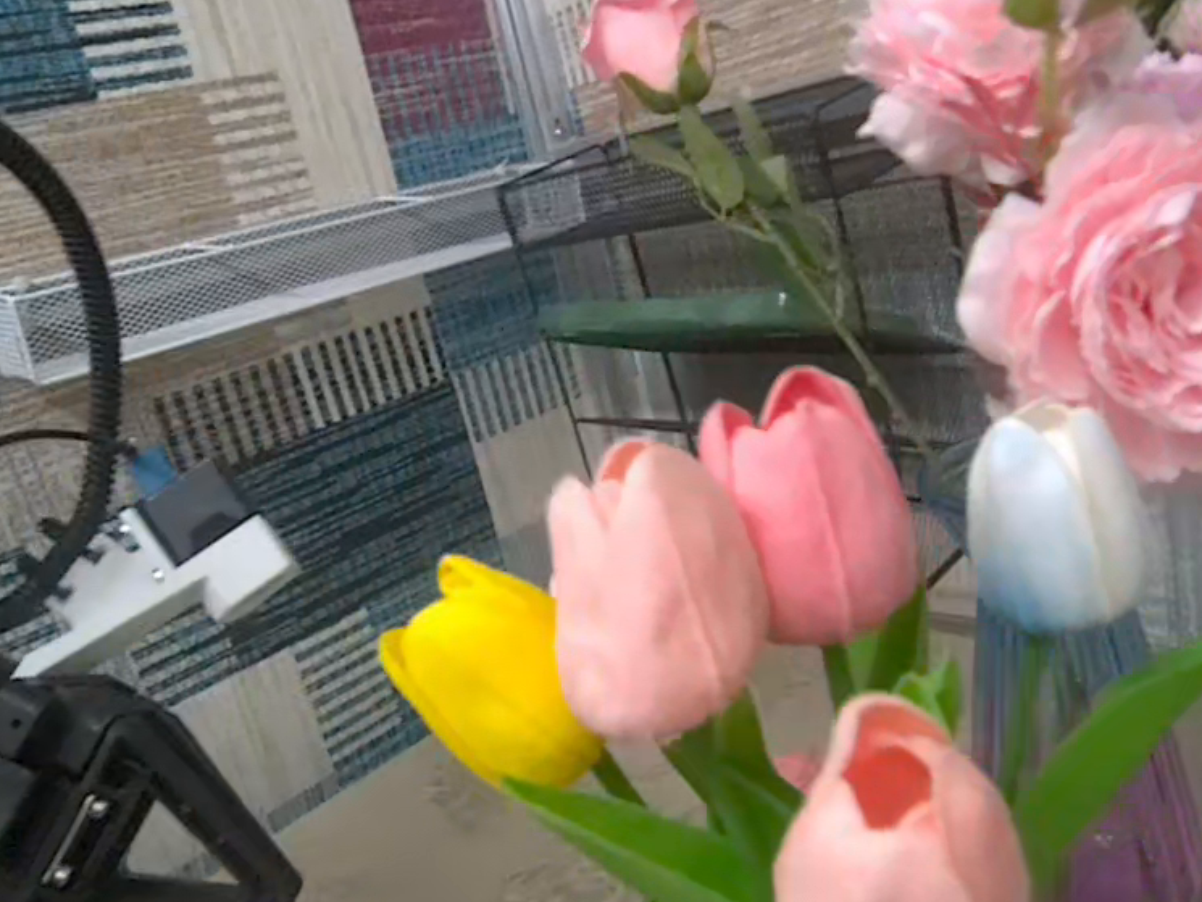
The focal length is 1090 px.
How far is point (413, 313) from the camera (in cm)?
92.8
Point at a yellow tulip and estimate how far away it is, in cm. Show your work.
Position in the image: (471, 657)
Edges: (431, 604), (591, 765)
Span in the image = √((591 − 431)² + (765 − 604)²) = 227 px
Physical span ≈ 3.9 cm
Distance = focal length × physical span ÷ span in the image = 1090 × 3.9 ÷ 227 = 18.7 cm
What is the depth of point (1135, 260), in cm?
21.2
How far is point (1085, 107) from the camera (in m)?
0.23
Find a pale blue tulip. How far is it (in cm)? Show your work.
Position in the image: (1062, 536)
Edges: (968, 535), (1142, 499)
Span in the image = √((1142 − 968)² + (535 − 499)²) = 178 px
Physical span ≈ 3.3 cm
Distance = focal length × physical span ÷ span in the image = 1090 × 3.3 ÷ 178 = 20.2 cm
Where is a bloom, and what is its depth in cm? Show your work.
Position in the image: (901, 859)
Edges: (775, 877), (1028, 896)
Span in the image = √((1028 − 775)² + (896 − 877)²) = 254 px
Physical span ≈ 3.0 cm
Distance = focal length × physical span ÷ span in the image = 1090 × 3.0 ÷ 254 = 12.9 cm
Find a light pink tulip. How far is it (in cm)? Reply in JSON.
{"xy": [804, 468], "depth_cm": 18.2}
